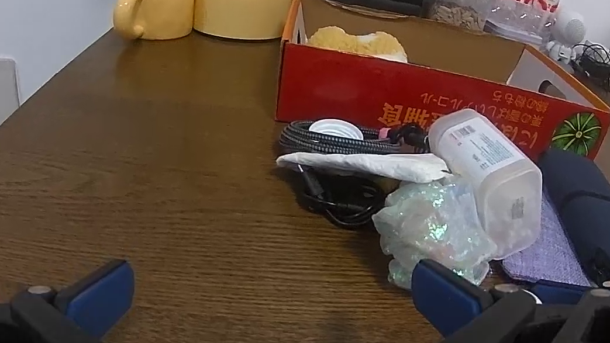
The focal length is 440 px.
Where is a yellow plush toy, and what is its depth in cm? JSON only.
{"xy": [333, 38], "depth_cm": 41.9}
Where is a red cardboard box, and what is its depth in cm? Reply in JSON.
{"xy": [345, 93], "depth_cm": 34.8}
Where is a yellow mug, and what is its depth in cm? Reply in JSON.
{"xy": [154, 6], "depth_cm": 51.2}
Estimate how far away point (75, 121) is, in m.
0.338
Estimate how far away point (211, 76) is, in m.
0.449
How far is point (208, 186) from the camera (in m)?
0.285
